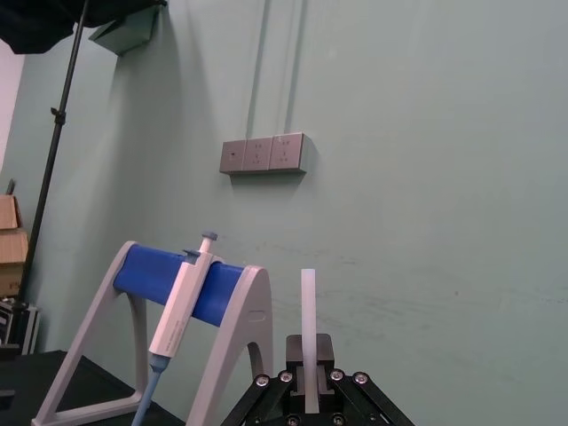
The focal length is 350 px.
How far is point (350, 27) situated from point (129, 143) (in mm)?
927

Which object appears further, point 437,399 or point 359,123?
point 359,123

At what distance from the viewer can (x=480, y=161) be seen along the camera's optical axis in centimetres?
62.8

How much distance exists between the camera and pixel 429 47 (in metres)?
0.716

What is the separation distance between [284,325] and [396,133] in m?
0.491

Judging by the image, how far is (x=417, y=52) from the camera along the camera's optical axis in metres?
0.728

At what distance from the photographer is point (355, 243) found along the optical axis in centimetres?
74.1

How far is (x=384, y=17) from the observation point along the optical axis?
2.577 ft

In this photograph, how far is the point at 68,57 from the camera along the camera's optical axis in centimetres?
183.2

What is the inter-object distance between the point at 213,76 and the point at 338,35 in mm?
440

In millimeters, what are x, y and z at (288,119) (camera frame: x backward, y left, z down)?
(-898, -4, -255)

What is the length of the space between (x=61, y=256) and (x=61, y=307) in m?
0.225

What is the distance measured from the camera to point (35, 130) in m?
1.952

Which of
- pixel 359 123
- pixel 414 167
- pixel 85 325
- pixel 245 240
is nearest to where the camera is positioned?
pixel 85 325

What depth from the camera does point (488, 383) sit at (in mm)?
564

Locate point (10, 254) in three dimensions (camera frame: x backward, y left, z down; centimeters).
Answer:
(-153.2, 122.8, 15.8)

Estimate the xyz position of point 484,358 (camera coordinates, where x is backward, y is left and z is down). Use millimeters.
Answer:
(-574, -326, 231)

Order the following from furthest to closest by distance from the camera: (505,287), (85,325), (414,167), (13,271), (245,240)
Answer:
(13,271)
(245,240)
(414,167)
(505,287)
(85,325)

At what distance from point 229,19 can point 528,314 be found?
3.661 feet

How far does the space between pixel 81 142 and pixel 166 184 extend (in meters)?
0.729

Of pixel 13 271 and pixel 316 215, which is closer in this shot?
pixel 316 215

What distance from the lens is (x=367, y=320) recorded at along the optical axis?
27.53 inches

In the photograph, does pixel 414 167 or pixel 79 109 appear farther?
pixel 79 109
